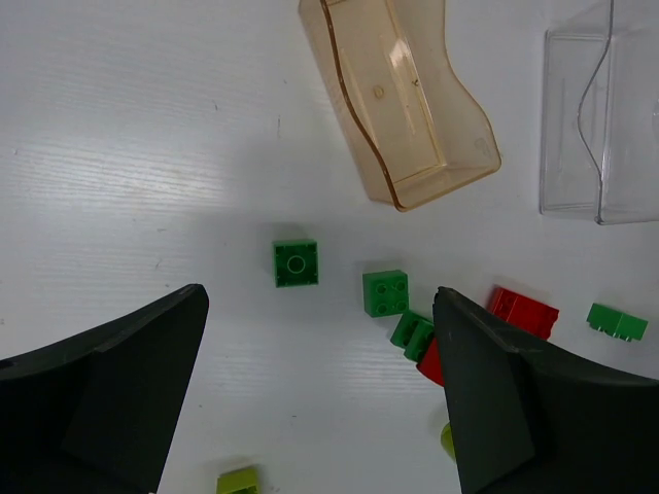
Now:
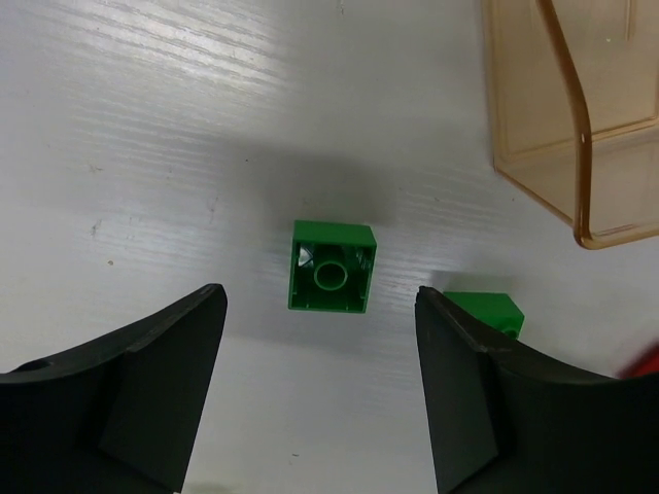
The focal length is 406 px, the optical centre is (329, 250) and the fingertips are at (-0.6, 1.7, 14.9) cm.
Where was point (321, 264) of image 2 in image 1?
[290, 258]
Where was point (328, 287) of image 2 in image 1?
[296, 271]
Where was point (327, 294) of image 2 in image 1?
[296, 276]
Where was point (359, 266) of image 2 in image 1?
[310, 256]
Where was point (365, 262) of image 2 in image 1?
[313, 253]
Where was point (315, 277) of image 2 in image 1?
[288, 266]
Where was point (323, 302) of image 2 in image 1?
[295, 280]
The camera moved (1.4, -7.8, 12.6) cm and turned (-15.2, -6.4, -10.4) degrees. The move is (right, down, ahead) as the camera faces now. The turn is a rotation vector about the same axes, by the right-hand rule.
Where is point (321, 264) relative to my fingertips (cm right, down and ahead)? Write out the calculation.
Same point in image 1: (290, 258)
Lens distortion: small
Without the rotation = (290, 258) rotated by (15.2, 6.4, 10.4) degrees = (344, 146)
Parallax in y = 146 − 264 = -118 px
Pixels from centre = 146 − 250 = -104 px
Depth = (focal length × move down − pixels from centre × move ahead) / parallax = (406 × (-7.8) − (-104) × 12.6) / (-118) = (-3166.8 − (-1310.4)) / (-118) = -1856.4 / (-118) = 15.7 cm
Right of the camera = (x − centre x) × depth / focal length = (321 − 329) × 15.7 / 406 = -0.3 cm
Down from the camera = (y − centre y) × depth / focal length = (264 − 250) × 15.7 / 406 = 0.5 cm
Offset = (right, down, depth) − fingertips = (-0.3, 0.5, 15.7) − (-0.6, 1.7, 14.9) = (0.3, -1.2, 0.8) cm
Between the fingers? maybe
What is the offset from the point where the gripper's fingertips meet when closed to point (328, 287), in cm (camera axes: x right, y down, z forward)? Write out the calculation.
Same point in image 1: (296, 271)
Lens distortion: small
Without the rotation = (296, 271) rotated by (15.2, 6.4, 10.4) degrees = (348, 160)
Parallax in y = 160 − 287 = -127 px
Pixels from centre = 160 − 250 = -90 px
Depth = (focal length × move down − pixels from centre × move ahead) / parallax = (406 × (-7.8) − (-90) × 12.6) / (-127) = (-3166.8 − (-1134)) / (-127) = -2032.8 / (-127) = 16.0 cm
Right of the camera = (x − centre x) × depth / focal length = (328 − 329) × 16.0 / 406 = 0.0 cm
Down from the camera = (y − centre y) × depth / focal length = (287 − 250) × 16.0 / 406 = 1.5 cm
Offset = (right, down, depth) − fingertips = (0.0, 1.5, 16.0) − (-0.6, 1.7, 14.9) = (0.6, -0.2, 1.1) cm
Between the fingers? maybe
